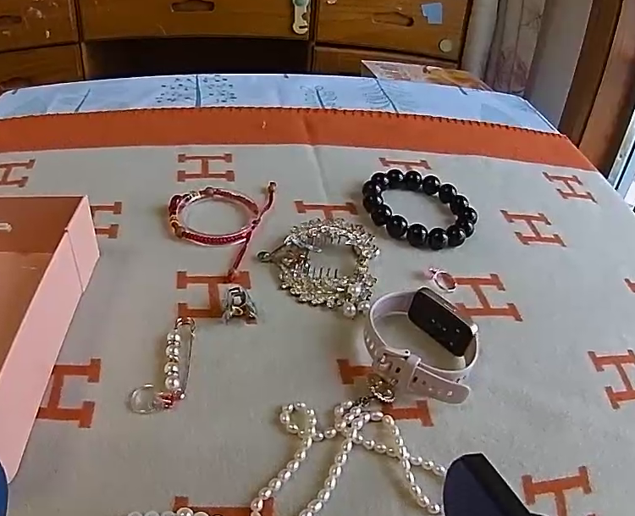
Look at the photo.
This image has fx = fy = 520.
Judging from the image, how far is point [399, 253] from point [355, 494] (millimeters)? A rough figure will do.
Approx. 179 millimetres

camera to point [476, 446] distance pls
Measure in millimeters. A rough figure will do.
Approx. 250 millimetres

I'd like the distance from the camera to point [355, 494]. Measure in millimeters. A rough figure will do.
Approx. 223 millimetres

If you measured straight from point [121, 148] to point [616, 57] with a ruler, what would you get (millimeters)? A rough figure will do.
Approx. 877 millimetres

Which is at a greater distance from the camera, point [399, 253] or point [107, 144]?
Point [107, 144]

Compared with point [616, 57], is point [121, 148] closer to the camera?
Yes

